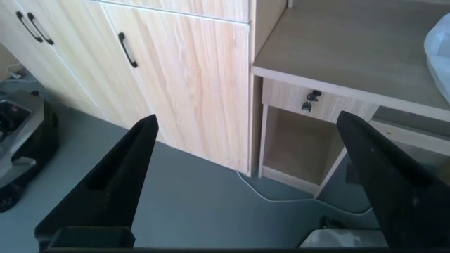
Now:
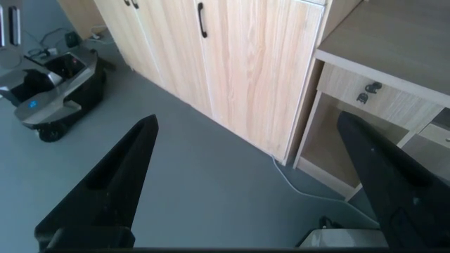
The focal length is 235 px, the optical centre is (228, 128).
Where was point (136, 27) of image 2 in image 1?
[58, 64]
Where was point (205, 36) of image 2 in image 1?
[135, 65]
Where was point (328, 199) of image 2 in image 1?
[298, 200]
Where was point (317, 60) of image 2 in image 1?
[255, 76]
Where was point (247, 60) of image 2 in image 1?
[186, 84]
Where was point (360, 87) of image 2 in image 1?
[302, 97]
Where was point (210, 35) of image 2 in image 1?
[140, 64]
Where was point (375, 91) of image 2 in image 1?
[316, 99]
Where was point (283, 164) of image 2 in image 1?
[249, 176]
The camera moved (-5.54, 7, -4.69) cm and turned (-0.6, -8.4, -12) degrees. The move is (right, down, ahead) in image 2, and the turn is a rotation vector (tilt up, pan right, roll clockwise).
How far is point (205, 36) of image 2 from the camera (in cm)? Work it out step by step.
In image 1: (135, 65)
Lens distortion: small
Corrected for the turn = (135, 65) rotated by (0.6, 8.4, 12) degrees = (187, 51)
Shift in x = 187 - 205 = -18 px
Pixels from centre = 187 - 228 = -41 px
Depth = (focal length * move right - pixels from centre * move ahead) / shift = (235 * (-5.54) - (-41) * (-4.69)) / (-18) = (-1301.9 - 192.29) / (-18) = -1494.19 / (-18) = 83.0 cm
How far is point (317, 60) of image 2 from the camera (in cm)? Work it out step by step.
In image 1: (255, 76)
Lens distortion: small
Corrected for the turn = (255, 76) rotated by (0.6, 8.4, 12) degrees = (302, 82)
Shift in y = 82 - 60 = 22 px
Pixels from centre = 82 - 128 = -46 px
Depth = (focal length * move down - pixels from centre * move ahead) / shift = (235 * 7 - (-46) * (-4.69)) / 22 = (1645 - 215.74) / 22 = 1429.26 / 22 = 65.0 cm
